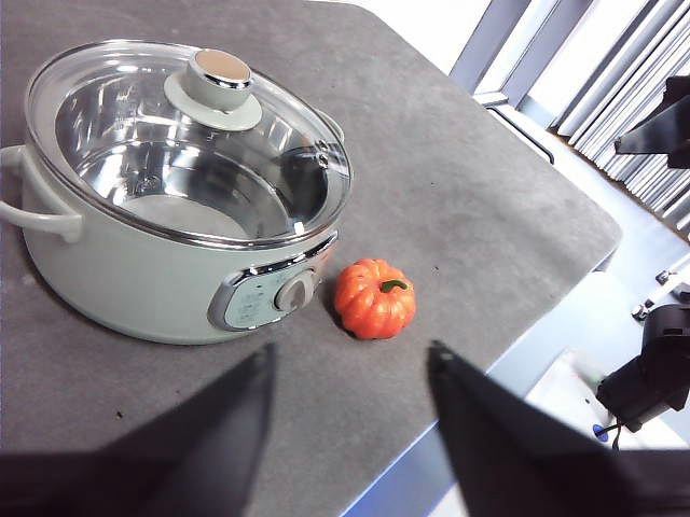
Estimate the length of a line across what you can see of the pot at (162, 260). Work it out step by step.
Actual size ≈ 22.2 cm
Edge pixels: (114, 331), (226, 52)
Size in pixels = √((226 - 114)² + (331 - 52)²) = 301 px
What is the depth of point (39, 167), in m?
0.314
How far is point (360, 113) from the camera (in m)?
0.810
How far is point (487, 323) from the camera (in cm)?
57.7
